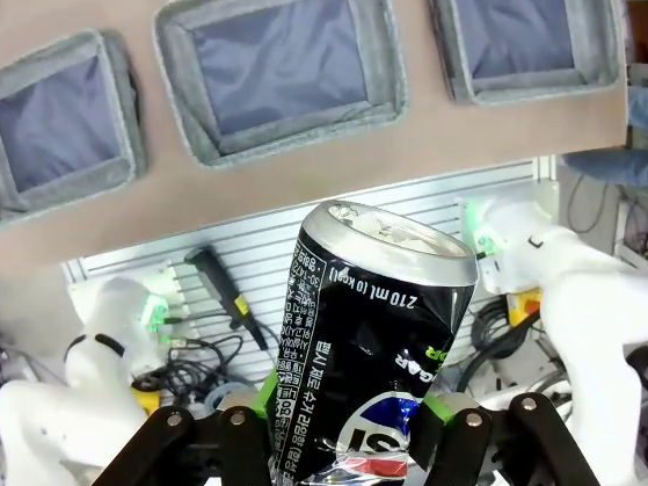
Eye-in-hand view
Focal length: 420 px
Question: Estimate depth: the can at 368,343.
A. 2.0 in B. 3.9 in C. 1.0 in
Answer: B

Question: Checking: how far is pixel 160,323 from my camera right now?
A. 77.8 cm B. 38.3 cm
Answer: A

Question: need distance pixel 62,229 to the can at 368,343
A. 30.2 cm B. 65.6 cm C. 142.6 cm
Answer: B

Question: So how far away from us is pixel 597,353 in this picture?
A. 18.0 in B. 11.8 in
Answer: A

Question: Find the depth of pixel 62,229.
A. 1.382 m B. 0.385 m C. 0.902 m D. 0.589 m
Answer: D

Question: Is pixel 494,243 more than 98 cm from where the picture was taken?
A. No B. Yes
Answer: A

